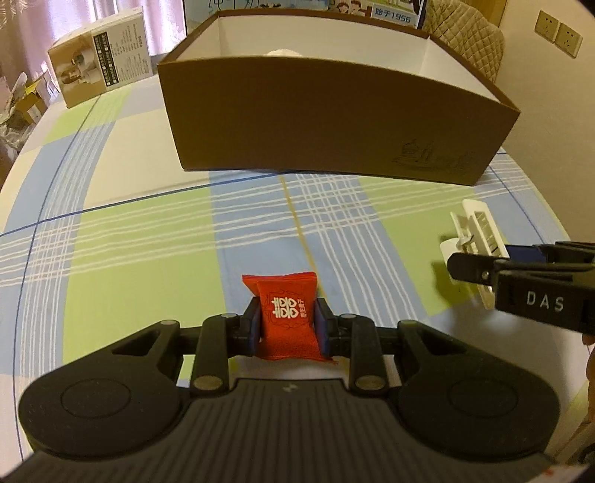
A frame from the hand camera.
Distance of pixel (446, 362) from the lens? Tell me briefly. Pixel (446, 362) is at a depth of 0.063 m.
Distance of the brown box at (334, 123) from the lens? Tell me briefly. The brown box at (334, 123) is at a depth of 0.219 m.
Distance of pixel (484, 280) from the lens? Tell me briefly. Pixel (484, 280) is at a depth of 0.134 m.
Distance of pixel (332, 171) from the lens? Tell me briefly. Pixel (332, 171) is at a depth of 0.268 m.
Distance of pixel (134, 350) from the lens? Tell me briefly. Pixel (134, 350) is at a depth of 0.077 m.
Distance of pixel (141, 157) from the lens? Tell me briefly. Pixel (141, 157) is at a depth of 0.274 m.
